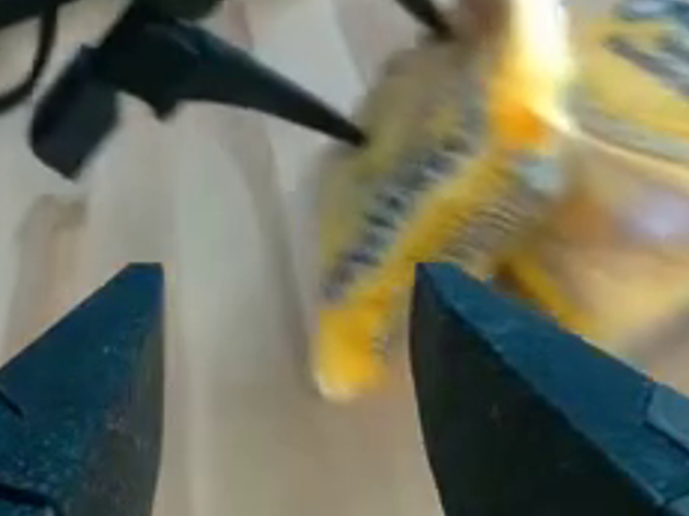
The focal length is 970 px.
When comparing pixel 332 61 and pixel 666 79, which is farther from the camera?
pixel 332 61

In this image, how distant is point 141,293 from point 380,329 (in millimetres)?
208

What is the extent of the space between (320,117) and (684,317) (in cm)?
12.9

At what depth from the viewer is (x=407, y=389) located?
0.320m

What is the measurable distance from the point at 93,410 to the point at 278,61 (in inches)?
16.13

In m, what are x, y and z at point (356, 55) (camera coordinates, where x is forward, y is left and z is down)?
(0.452, -0.005, -0.095)

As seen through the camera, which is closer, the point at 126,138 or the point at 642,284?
the point at 642,284

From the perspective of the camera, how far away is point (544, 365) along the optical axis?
8.3 cm

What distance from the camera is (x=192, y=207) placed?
41.1cm

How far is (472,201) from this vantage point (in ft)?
0.909

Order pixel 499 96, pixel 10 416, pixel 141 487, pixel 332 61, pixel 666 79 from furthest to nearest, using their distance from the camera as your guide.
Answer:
pixel 332 61, pixel 666 79, pixel 499 96, pixel 141 487, pixel 10 416

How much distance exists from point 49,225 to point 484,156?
0.780 ft

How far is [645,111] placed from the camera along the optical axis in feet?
1.031

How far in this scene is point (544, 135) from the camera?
0.266 meters

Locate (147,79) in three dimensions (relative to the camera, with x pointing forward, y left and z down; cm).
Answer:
(29.5, 6.2, -5.6)

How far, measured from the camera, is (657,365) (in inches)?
11.97

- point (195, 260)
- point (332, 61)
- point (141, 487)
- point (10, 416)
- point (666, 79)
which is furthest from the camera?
point (332, 61)

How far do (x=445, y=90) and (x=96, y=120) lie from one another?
0.108m

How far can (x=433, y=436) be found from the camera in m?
0.100

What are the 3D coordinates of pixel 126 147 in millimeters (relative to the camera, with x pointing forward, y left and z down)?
(456, 105, -53)

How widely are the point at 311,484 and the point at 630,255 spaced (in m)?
0.117

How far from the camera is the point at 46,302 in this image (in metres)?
0.397

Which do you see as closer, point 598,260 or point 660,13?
point 598,260
